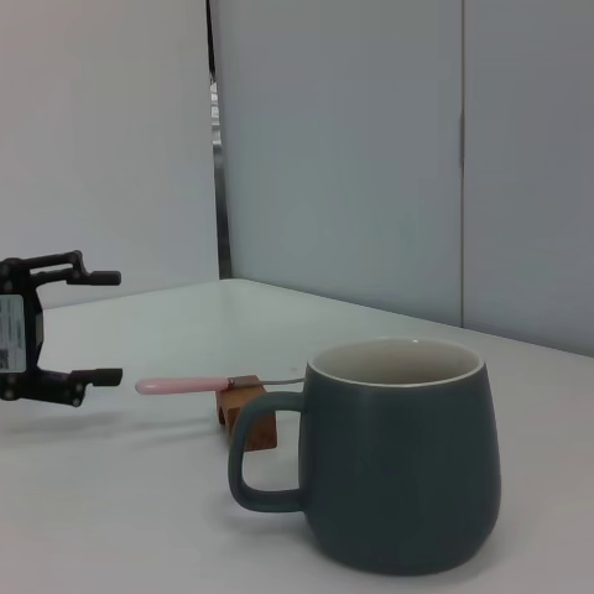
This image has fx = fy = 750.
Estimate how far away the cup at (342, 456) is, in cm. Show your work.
Physical span ≈ 11.8 cm
Edge pixels: (229, 456), (498, 456)
Span in the image = 498 - 229 = 269 px
Depth = focal length × physical span / span in the image = 750 × 11.8 / 269 = 32.9 cm
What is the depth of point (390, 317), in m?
0.783
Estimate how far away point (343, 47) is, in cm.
79.2
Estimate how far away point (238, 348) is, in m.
0.698
